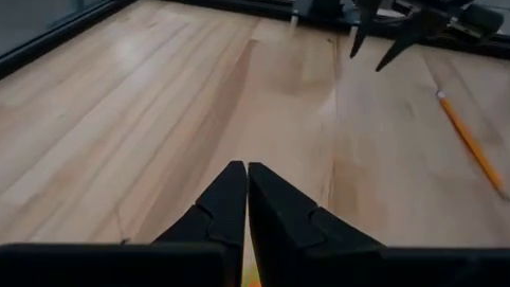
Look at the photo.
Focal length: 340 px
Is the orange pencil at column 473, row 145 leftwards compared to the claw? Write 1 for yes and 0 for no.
0

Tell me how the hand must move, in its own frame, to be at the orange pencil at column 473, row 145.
0.261 m to the right, 0.093 m down and 0.239 m forward

